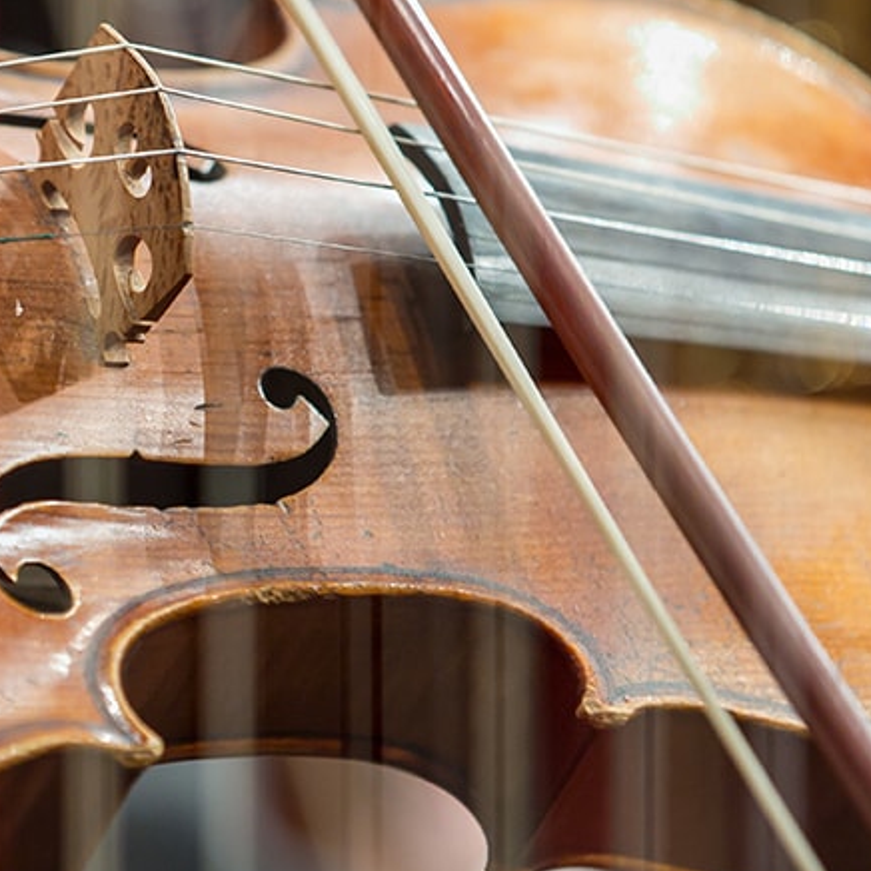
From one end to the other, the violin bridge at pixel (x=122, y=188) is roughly 0.037 m.
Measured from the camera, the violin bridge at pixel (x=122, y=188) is 0.270 m away.
